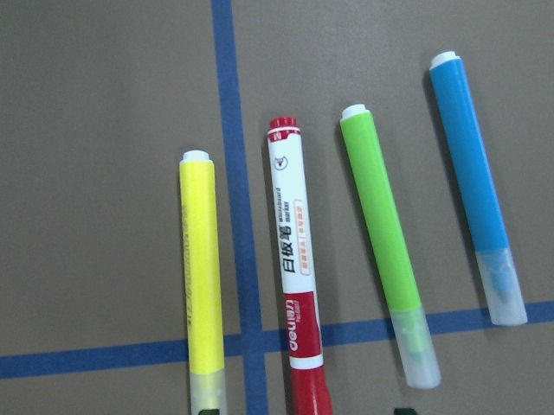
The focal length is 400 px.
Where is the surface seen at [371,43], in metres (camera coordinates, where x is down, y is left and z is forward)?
(-0.085, -0.048, 0.205)

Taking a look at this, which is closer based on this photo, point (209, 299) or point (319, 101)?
point (209, 299)

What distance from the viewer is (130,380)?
183 millimetres

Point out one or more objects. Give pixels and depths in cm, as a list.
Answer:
- white red-capped marker [295,269]: 17.9 cm
- slim blue pen [475,182]: 19.0 cm
- yellow pen [202,276]: 17.7 cm
- green pen [385,252]: 18.5 cm

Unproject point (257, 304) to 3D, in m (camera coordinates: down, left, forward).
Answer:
(0.045, 0.009, 0.190)

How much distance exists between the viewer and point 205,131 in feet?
0.642

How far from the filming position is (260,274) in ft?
0.629

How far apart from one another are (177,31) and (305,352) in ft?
0.540

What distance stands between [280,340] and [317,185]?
76mm

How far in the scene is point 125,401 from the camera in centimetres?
18.2

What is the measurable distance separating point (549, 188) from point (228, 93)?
17.0cm

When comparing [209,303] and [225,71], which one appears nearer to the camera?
[209,303]

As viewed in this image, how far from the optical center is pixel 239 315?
0.189 metres

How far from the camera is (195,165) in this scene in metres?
0.181

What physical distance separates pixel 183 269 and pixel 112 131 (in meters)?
0.075

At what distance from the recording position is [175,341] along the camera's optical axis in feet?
0.611

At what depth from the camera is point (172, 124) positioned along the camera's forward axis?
19.5cm
